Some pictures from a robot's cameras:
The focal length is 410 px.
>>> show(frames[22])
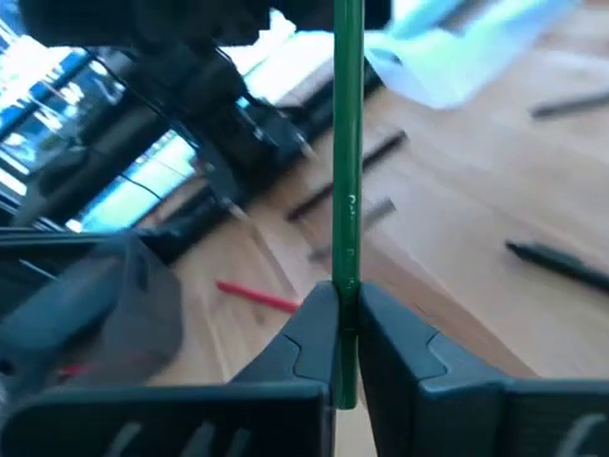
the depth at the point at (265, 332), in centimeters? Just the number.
34.1
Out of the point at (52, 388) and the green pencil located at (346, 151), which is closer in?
green pencil located at (346, 151)
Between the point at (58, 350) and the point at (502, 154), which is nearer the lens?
point at (502, 154)
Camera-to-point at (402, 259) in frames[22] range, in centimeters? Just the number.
31.1
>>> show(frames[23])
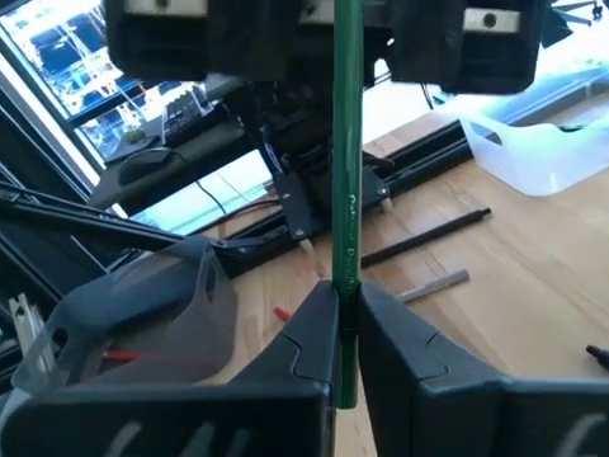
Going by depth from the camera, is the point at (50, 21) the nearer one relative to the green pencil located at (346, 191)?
No.
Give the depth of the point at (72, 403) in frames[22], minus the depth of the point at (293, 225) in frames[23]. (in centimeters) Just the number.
-46.1
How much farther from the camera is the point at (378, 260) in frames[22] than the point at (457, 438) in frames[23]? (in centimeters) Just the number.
27.8
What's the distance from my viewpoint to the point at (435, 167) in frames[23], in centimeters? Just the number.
49.8
